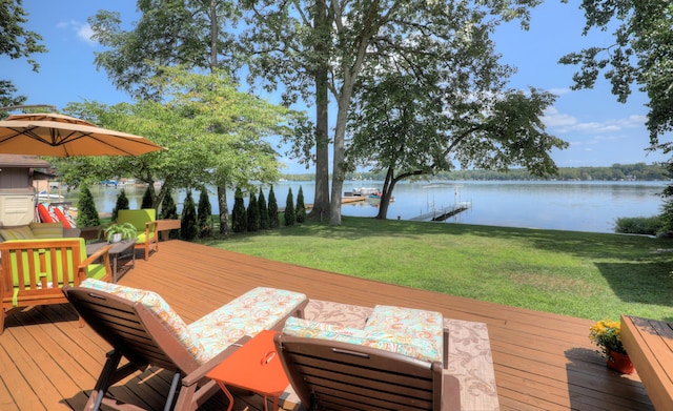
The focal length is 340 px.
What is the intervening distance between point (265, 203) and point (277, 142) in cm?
227

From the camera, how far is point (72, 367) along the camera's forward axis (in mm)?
2611

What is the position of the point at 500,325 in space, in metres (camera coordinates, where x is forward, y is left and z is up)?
(3.52, -1.68, -1.23)

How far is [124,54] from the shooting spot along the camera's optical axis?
14.1 m

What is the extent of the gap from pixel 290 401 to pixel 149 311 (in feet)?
3.71

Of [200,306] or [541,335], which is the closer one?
[541,335]

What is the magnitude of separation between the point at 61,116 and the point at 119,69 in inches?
485

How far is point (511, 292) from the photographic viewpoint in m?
5.09

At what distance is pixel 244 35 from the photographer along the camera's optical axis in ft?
47.3

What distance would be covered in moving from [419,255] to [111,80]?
15.6 meters

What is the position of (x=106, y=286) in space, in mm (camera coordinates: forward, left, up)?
(1888, 1265, -446)

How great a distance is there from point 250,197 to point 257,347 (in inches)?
387

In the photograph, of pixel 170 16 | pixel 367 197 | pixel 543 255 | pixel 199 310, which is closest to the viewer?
pixel 199 310

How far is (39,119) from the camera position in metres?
4.46

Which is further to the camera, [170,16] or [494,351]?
[170,16]

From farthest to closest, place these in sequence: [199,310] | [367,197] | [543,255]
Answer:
[367,197]
[543,255]
[199,310]

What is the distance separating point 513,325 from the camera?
11.6 feet

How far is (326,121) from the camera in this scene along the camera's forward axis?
15.9 metres

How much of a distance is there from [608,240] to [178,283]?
458 inches

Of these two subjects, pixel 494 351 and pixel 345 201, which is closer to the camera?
pixel 494 351

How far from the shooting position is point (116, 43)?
1409cm

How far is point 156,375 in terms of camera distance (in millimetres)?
2531

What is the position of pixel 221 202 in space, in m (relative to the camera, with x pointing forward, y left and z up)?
(11.41, 3.83, 0.10)
